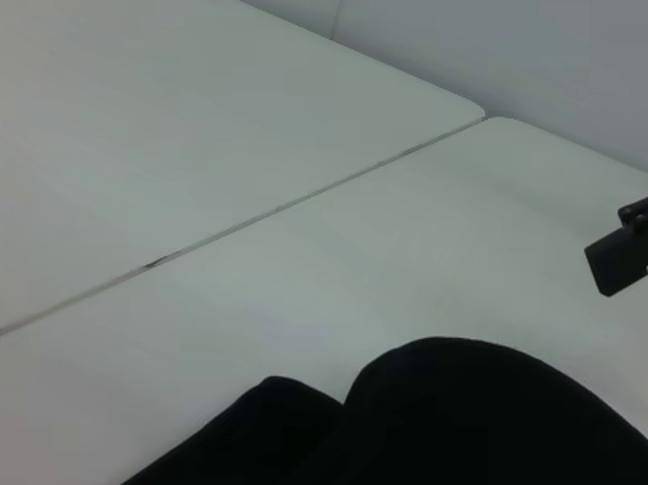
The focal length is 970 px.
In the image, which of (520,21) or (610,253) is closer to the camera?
(610,253)

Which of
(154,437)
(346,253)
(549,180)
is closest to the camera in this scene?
(154,437)

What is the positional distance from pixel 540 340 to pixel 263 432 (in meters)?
0.205

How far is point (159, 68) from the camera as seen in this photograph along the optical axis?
0.740 metres

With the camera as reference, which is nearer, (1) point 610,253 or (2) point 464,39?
(1) point 610,253

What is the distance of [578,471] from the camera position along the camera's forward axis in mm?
388

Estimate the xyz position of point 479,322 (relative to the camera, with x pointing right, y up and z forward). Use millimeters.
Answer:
(82, -43, 528)

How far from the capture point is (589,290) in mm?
598

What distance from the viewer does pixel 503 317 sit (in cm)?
54.1

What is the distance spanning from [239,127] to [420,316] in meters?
0.228

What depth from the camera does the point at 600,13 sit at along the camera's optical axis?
806 millimetres

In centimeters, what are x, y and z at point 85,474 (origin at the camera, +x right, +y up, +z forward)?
(-8.7, -8.4, 35.6)

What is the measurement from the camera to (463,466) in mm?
376

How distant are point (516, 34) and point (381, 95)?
13.2 cm

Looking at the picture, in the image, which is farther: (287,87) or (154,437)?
(287,87)

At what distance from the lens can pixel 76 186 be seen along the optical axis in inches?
21.41

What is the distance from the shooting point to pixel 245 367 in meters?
0.438

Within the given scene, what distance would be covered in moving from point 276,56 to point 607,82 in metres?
0.277

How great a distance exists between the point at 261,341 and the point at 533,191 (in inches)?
12.82

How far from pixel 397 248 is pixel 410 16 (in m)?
0.376

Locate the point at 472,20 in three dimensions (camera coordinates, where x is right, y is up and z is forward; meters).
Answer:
(0.131, 0.196, 0.860)

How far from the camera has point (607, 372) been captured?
0.520 meters

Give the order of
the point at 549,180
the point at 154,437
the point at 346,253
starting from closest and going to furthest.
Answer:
the point at 154,437 → the point at 346,253 → the point at 549,180
